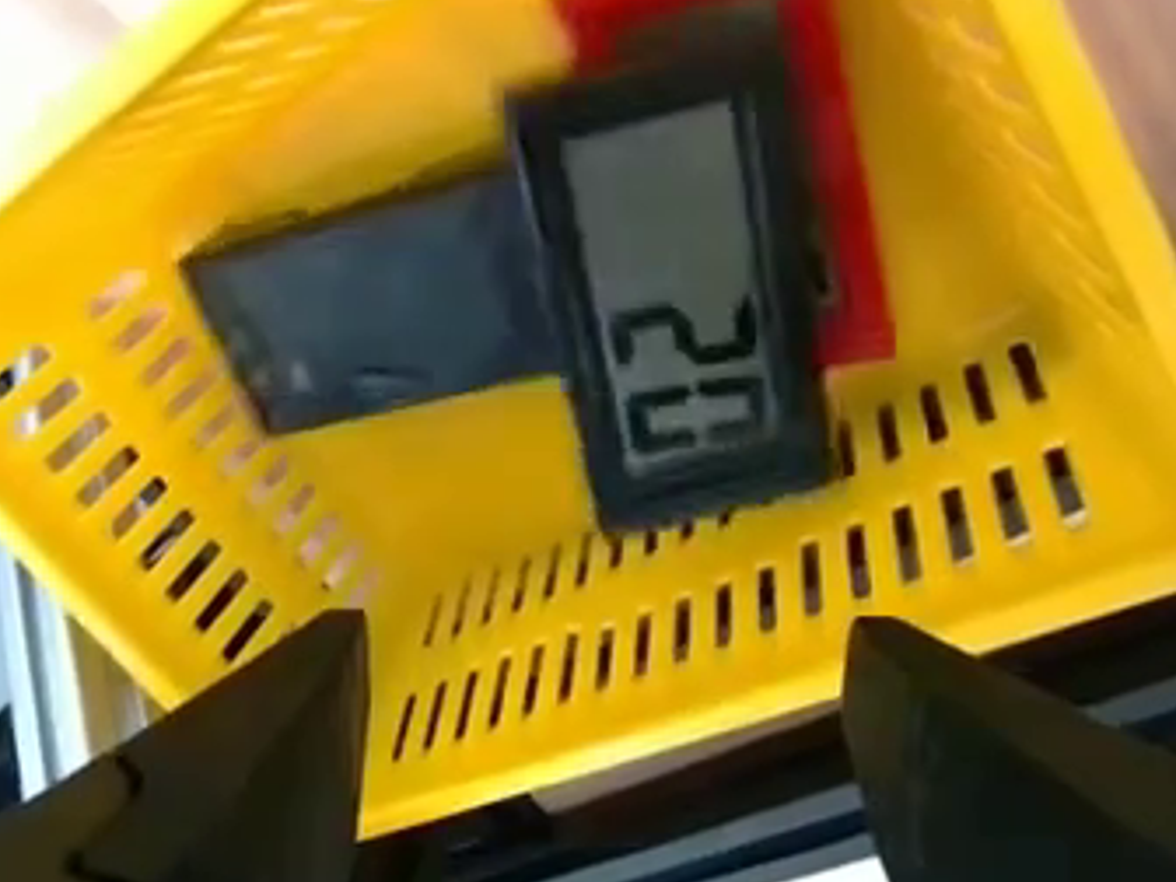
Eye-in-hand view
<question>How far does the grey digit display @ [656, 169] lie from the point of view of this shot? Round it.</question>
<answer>That's 6 in.</answer>
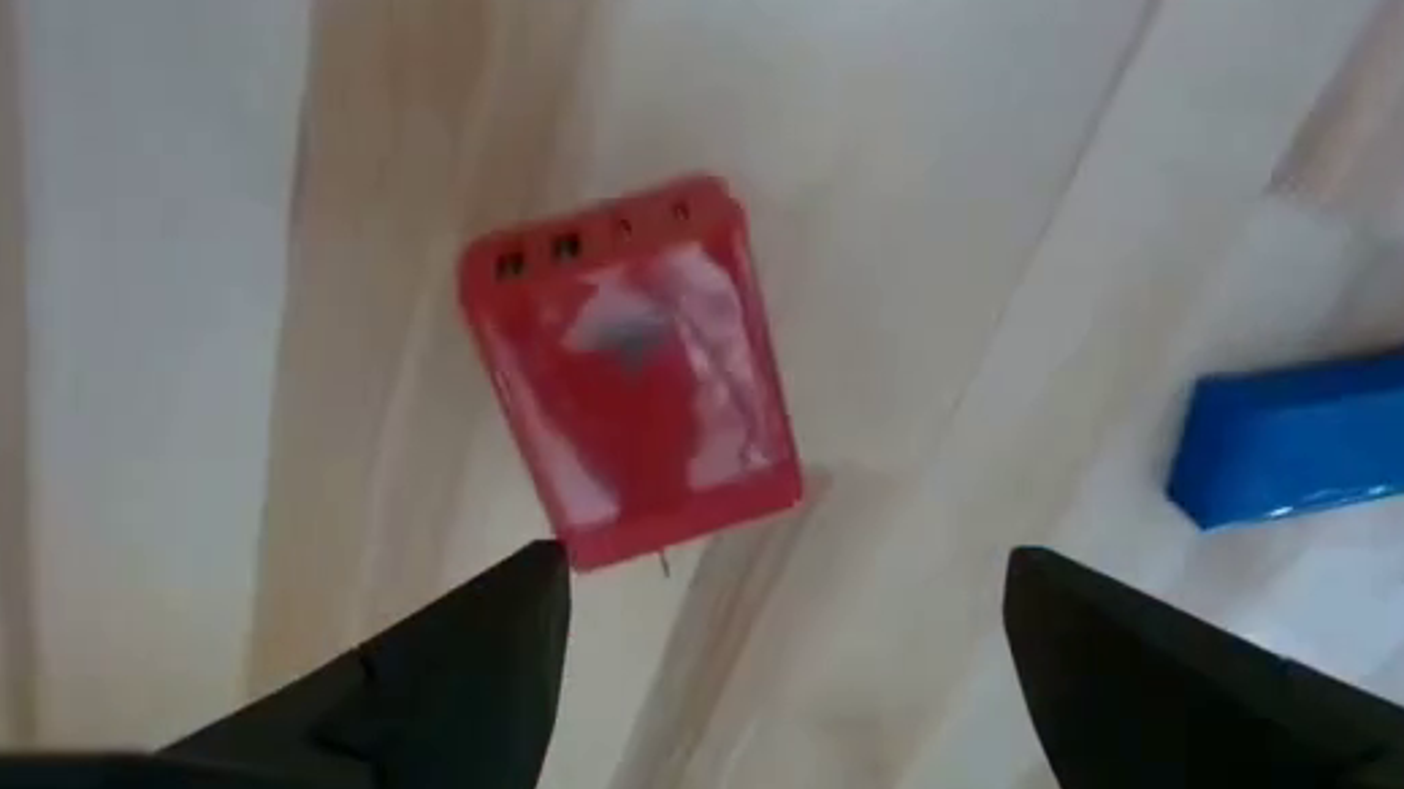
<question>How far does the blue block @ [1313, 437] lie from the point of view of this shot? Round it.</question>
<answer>That's 8 in.</answer>
